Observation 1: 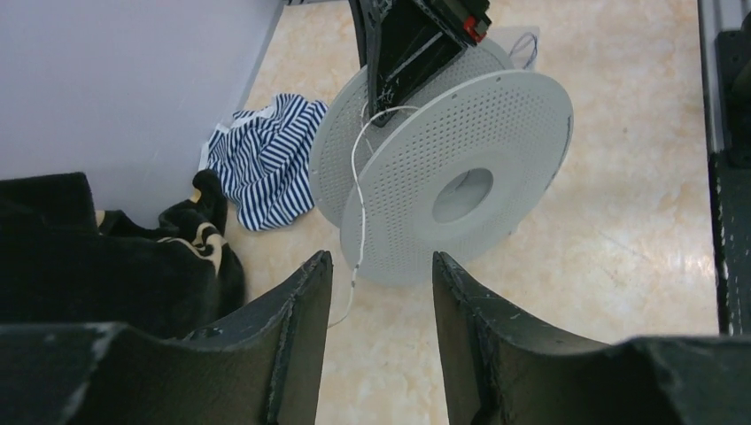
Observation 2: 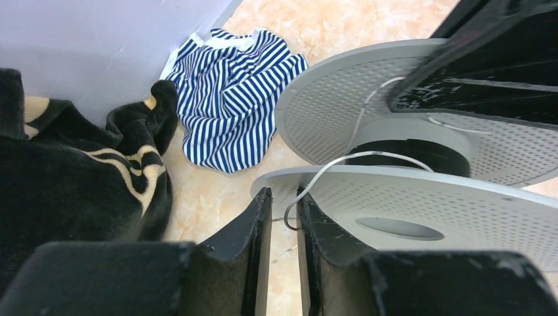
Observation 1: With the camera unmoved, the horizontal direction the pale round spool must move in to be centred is left.
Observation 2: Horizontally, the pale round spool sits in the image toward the right.
